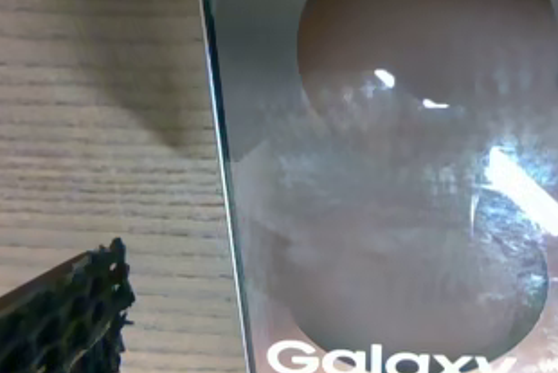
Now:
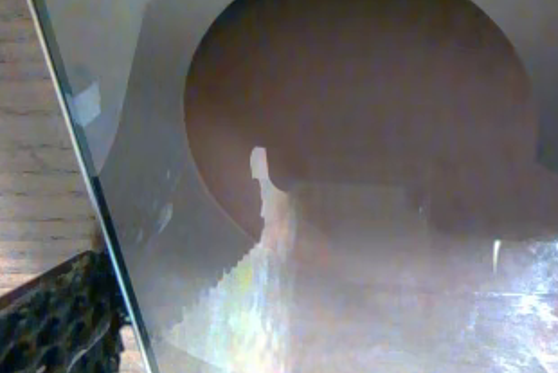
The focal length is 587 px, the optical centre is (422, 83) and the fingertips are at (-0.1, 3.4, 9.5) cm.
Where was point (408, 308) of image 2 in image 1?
[442, 196]
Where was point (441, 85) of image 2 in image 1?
[490, 30]
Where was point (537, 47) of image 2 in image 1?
out of view
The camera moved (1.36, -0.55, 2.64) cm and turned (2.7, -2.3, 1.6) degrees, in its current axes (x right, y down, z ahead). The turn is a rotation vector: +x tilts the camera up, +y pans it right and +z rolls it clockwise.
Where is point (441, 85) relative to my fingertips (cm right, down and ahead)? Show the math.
Match in image 1: (490, 30)
Lens distortion: small
Without the rotation = (490, 30) rotated by (-2.7, 2.3, -1.6) degrees = (513, 55)
Parallax in x = 513 - 441 = 72 px
Pixels from centre = 513 - 422 = 91 px
Depth = (focal length × move right - pixels from centre × move ahead) / parallax = (587 × 1.36 - 91 × 2.64) / 72 = (798.32 - 240.24) / 72 = 558.08 / 72 = 7.8 cm
Right of the camera = (x - centre x) × depth / focal length = (441 - 422) × 7.8 / 587 = 0.3 cm
Down from the camera = (y - centre y) × depth / focal length = (85 - 83) × 7.8 / 587 = 0.0 cm
Offset = (right, down, depth) - fingertips = (0.3, 0.0, 7.8) - (-0.1, 3.4, 9.5) = (0.4, -3.4, -1.7) cm
Between the fingers? no
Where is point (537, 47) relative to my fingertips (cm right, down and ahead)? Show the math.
Match in image 1: out of view, so can't triangulate
Depth by eye ≈ 7.8 cm
Right of the camera = (x - centre x) × depth / focal length = (537 - 422) × 7.8 / 587 = 1.5 cm
Down from the camera = (y - centre y) × depth / focal length = (47 - 83) × 7.8 / 587 = -0.5 cm
Offset = (right, down, depth) - fingertips = (1.5, -0.5, 7.8) - (-0.1, 3.4, 9.5) = (1.6, -3.9, -1.7) cm
Between the fingers? no
